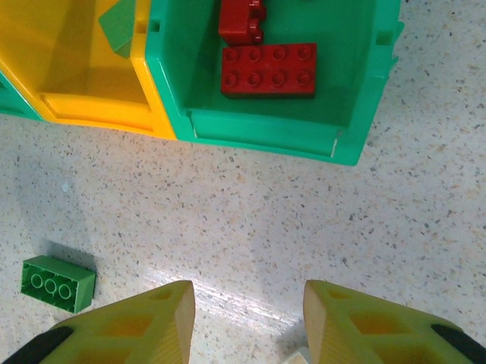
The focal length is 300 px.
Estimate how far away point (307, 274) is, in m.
0.22
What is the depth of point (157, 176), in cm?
25.0
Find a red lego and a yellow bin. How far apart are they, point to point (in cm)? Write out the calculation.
Red lego: pixel (274, 71), depth ~ 19.6 cm
Yellow bin: pixel (58, 58), depth ~ 22.5 cm
Gap in the image plane ~ 16.4 cm
Depth gap = 22.5 - 19.6 = 2.9 cm
Total distance = sqrt(gap in the image plane**2 + depth gap**2) = sqrt(16.4**2 + 2.9**2) = 16.7 cm
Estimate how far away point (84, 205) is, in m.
0.27
